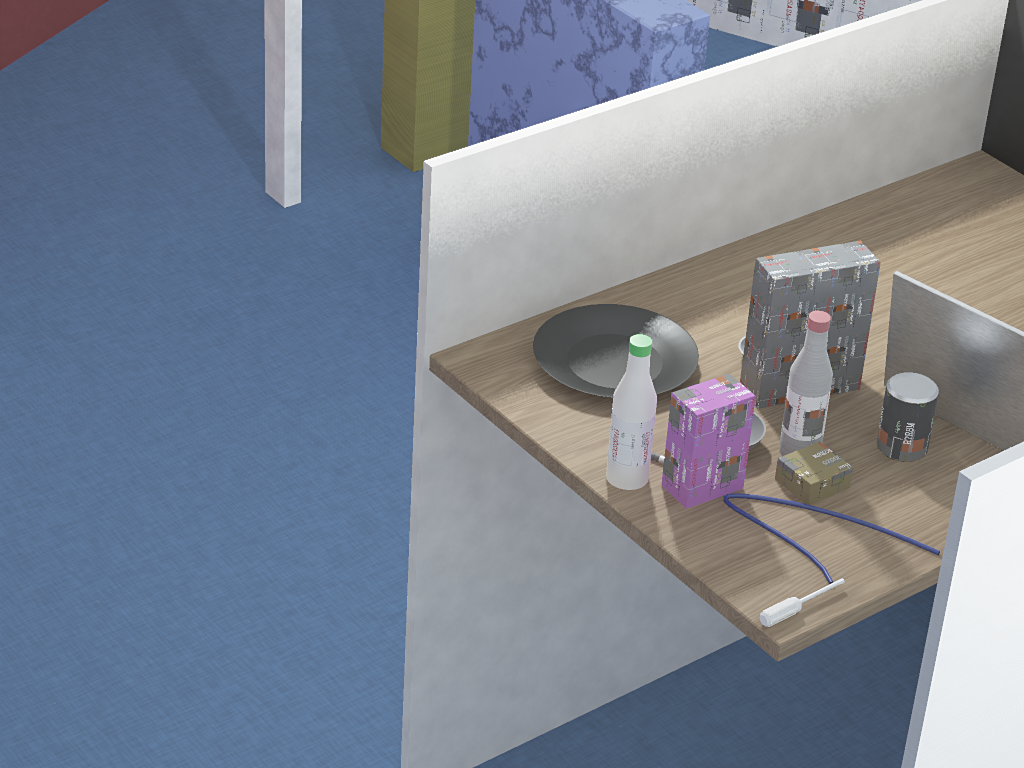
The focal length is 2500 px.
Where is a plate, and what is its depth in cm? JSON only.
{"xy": [602, 347], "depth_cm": 375.6}
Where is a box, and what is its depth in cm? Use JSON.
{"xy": [789, 309], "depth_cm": 356.5}
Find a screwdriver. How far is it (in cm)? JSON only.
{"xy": [791, 606], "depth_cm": 326.0}
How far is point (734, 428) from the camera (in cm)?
341.3
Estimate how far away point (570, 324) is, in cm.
378.2
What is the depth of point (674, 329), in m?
3.776
